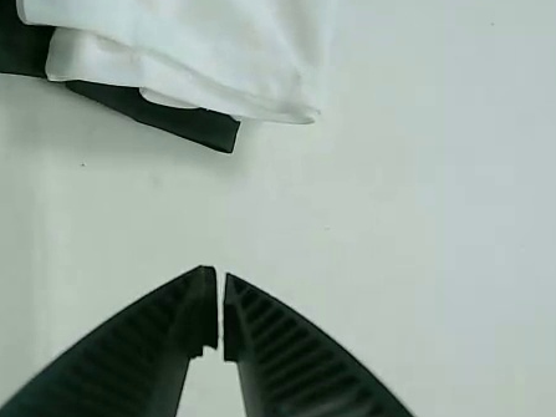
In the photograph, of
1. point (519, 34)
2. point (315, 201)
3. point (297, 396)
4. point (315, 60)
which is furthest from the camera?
point (519, 34)

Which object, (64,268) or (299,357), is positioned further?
(64,268)

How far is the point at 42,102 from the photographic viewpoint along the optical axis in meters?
0.241

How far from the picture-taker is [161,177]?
0.265 metres

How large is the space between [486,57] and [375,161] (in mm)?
109

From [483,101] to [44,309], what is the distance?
0.924 feet

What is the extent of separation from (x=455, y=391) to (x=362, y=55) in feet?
0.683

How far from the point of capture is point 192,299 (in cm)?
12.2

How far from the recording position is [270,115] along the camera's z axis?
10.02 inches

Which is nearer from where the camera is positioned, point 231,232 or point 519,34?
point 231,232

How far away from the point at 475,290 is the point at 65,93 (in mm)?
264

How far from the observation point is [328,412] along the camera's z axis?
89mm

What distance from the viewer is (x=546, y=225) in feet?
1.264

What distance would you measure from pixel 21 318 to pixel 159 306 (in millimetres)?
149

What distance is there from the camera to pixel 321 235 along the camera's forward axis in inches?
12.03

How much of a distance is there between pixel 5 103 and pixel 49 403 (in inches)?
7.21

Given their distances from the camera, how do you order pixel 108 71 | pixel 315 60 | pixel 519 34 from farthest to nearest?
pixel 519 34, pixel 315 60, pixel 108 71

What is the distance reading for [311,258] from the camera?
30.3 centimetres

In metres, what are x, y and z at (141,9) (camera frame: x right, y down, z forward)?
(-0.055, -0.080, 0.224)

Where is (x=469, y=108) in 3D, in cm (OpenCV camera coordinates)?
(11.8, -6.2, 35.4)

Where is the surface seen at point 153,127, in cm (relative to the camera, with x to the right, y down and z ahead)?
(-5.9, -3.8, 26.3)

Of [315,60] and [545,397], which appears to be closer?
[315,60]

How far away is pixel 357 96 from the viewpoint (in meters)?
0.316
